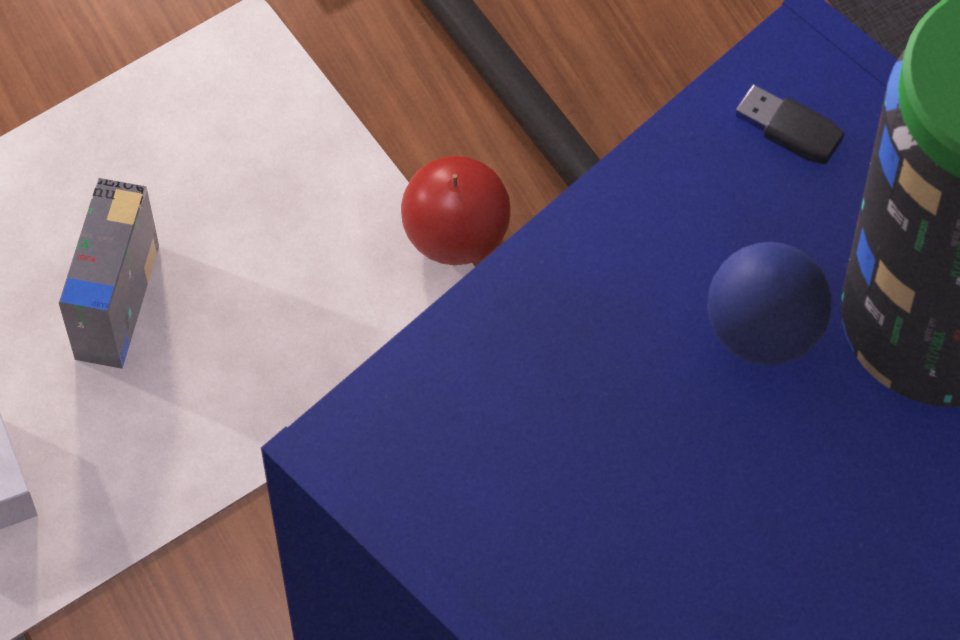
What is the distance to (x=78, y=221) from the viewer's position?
1.701 metres

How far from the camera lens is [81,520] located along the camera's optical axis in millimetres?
1612

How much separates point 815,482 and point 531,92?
80.9 cm

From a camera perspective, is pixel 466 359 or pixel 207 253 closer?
pixel 466 359

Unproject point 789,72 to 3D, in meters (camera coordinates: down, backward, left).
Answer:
(-0.085, -1.002, -0.107)

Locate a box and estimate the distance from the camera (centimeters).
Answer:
(109, 273), 160.5 centimeters

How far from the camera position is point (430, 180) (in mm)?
1648

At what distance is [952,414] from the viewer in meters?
0.941

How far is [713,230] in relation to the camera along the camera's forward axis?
3.192 feet

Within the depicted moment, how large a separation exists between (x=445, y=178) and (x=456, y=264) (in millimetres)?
52

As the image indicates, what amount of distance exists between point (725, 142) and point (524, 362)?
108 millimetres

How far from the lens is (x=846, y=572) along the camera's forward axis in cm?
91.5

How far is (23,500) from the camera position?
1.590 meters

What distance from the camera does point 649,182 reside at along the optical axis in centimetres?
98.2

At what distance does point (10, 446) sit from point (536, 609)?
0.740 metres

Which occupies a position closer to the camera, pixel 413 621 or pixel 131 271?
pixel 413 621

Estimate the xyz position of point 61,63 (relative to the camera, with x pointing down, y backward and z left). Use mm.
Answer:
(-155, -1755, 253)

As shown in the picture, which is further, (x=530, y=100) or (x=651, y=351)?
(x=530, y=100)
